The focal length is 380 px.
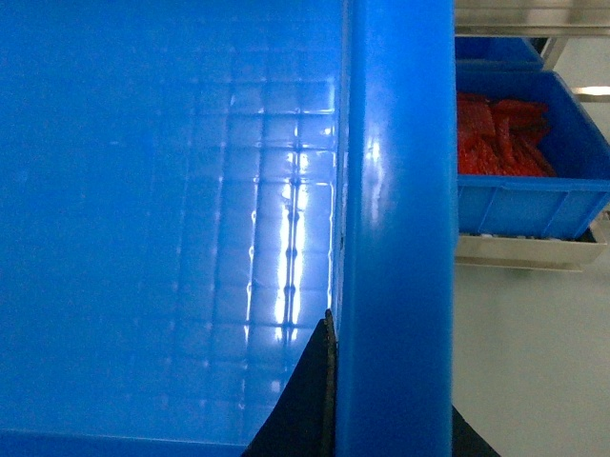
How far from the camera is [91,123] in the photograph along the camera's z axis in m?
0.24

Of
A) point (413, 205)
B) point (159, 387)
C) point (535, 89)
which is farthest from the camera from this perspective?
point (535, 89)

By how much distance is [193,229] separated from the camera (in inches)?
8.78

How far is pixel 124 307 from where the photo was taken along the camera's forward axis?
21.9 centimetres

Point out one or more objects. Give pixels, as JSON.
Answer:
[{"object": "blue crate", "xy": [530, 206]}]

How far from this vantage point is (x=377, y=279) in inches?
2.48

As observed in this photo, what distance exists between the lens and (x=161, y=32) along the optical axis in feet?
0.84

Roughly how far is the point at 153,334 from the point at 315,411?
177mm

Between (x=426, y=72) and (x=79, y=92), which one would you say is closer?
(x=426, y=72)

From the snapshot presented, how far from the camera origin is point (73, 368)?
21.6cm

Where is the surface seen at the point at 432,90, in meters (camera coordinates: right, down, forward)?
(0.021, -0.026, 0.067)

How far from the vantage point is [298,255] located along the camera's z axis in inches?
8.63

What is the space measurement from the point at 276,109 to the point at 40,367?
8.07 inches

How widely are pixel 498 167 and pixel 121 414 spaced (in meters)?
0.94

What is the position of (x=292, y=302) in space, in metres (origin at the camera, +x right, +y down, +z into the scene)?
(-0.011, 0.038, 0.215)

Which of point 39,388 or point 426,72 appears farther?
point 39,388

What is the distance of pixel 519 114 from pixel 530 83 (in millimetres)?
111

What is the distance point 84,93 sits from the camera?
0.25m
